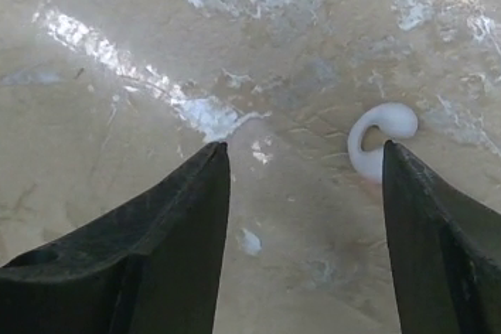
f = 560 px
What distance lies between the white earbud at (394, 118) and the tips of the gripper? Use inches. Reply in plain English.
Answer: Measured at the fingertips, my distance to the white earbud at (394, 118) is 2.1in.
